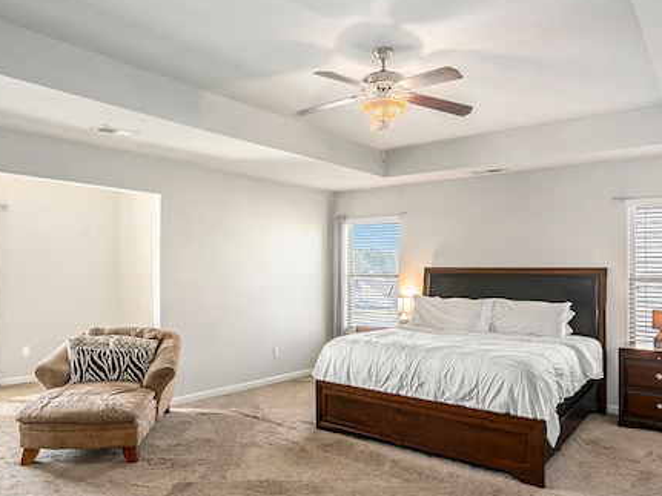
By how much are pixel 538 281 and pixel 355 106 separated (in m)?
2.66

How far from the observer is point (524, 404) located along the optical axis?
338 centimetres

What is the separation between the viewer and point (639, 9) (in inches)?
90.9

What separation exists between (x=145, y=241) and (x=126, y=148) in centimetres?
209

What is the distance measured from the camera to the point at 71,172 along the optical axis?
4786 millimetres

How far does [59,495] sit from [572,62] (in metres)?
4.27

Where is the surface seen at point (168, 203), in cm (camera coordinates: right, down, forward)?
(-165, -45, 547)

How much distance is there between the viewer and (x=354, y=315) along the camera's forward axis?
23.9 feet

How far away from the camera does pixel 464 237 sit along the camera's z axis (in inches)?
244

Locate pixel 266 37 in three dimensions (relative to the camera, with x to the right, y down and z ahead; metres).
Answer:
(-0.39, -1.27, 3.28)

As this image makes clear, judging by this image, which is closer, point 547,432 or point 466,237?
point 547,432

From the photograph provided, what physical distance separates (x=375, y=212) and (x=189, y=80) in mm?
3476

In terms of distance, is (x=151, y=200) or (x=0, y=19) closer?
(x=0, y=19)

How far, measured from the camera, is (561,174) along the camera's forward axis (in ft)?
18.1

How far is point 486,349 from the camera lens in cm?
398

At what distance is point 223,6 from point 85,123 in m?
1.86

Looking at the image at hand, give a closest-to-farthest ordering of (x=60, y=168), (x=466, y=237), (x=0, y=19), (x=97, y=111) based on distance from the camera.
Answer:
1. (x=0, y=19)
2. (x=97, y=111)
3. (x=60, y=168)
4. (x=466, y=237)

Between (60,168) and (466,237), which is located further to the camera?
(466,237)

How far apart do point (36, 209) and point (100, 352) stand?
9.85 ft

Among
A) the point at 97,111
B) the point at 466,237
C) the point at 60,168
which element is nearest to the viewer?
the point at 97,111

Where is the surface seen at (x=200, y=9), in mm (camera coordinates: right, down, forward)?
(-705, -1287, 2958)

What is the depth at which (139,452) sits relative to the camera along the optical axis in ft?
12.6

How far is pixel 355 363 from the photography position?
169 inches
